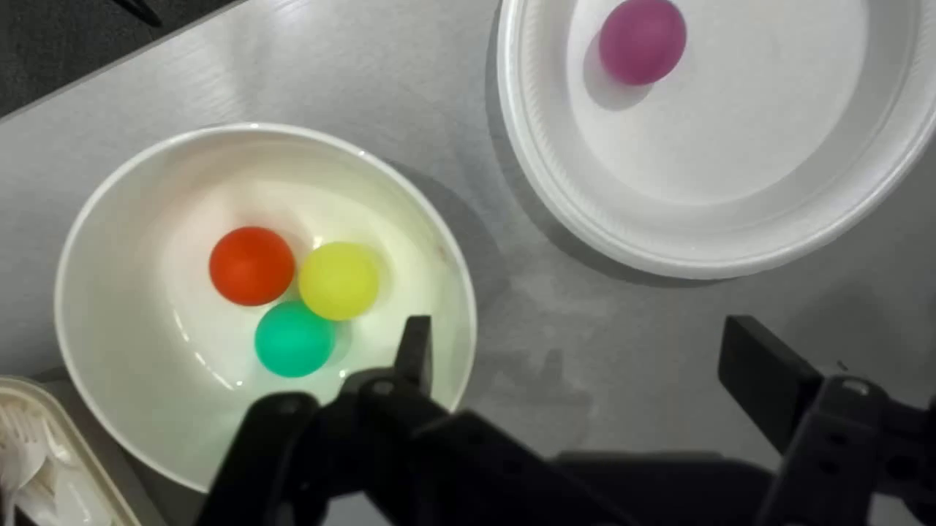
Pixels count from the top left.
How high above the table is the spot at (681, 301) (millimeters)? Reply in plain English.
It's 0 mm up.

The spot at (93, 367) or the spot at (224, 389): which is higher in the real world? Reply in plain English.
It's the spot at (93, 367).

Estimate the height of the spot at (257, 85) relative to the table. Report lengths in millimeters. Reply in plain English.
Its height is 0 mm.

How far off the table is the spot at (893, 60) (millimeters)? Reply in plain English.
It's 17 mm up.

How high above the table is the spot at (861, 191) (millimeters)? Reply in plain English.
It's 23 mm up.

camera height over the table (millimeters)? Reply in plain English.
It's 296 mm up.

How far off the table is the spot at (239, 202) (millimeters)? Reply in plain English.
Its height is 20 mm.

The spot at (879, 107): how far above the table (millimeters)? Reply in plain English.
It's 15 mm up.

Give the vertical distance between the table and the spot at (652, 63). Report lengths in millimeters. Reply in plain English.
It's 33 mm up.

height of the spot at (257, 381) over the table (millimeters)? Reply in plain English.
Its height is 23 mm.

